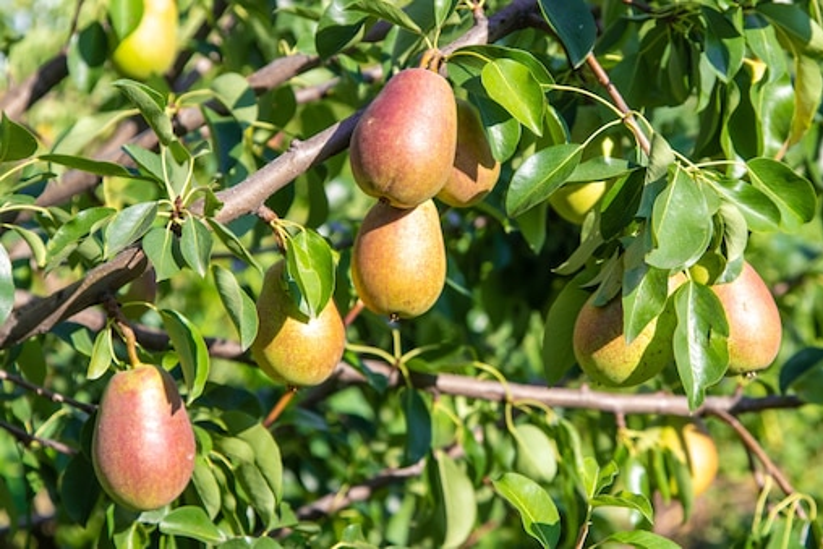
Operator: Edge to edge, how wide is the green leaf @ (700,340)?
Robot: 0.03m
Operator: Determine the physical width of the ripe pear @ (143,439).
Robot: 0.07m
Operator: What is the length of the ripe pear @ (143,439) at its widest or tallest, whichever is longer?
Robot: 0.09m
Operator: What's the end-to-end length of the green leaf @ (700,340)?
Robot: 0.07m
Operator: What's the length of the vector from the green leaf @ (700,340) to the ripe pear @ (143,439)?
Robot: 0.37m
